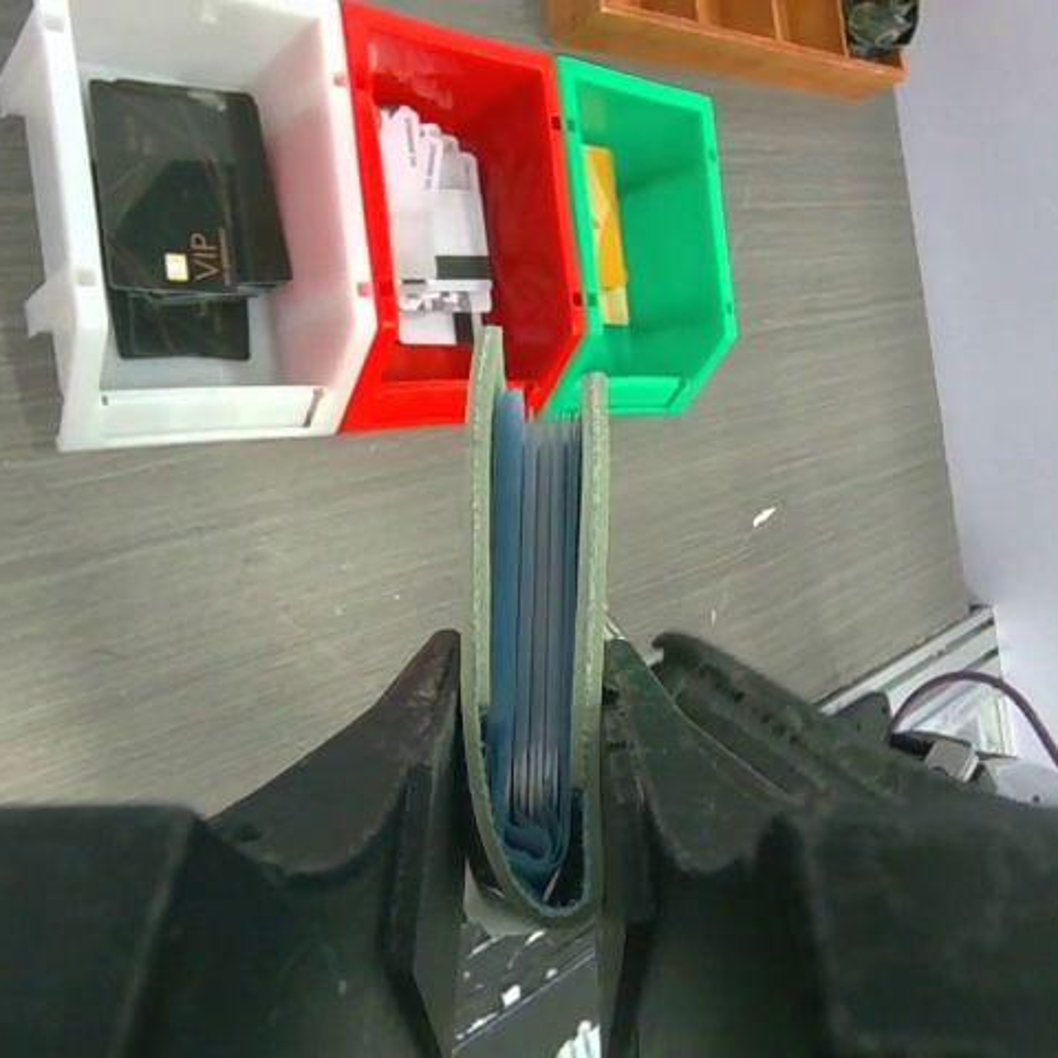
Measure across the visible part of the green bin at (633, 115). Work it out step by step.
Physical size ≈ 18.3 cm
Edges: (640, 413), (650, 83)
Size in the image = sqrt((650 - 640)^2 + (413 - 83)^2) = 330 px
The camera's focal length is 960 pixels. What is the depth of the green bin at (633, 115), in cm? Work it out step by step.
Depth = focal length * physical size / size in the image = 960 * 18.3 / 330 = 53.2 cm
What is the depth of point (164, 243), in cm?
39.6
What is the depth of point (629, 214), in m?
0.596
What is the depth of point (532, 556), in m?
0.123
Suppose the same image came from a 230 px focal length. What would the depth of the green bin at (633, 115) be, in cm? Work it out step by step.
Depth = focal length * physical size / size in the image = 230 * 18.3 / 330 = 12.8 cm
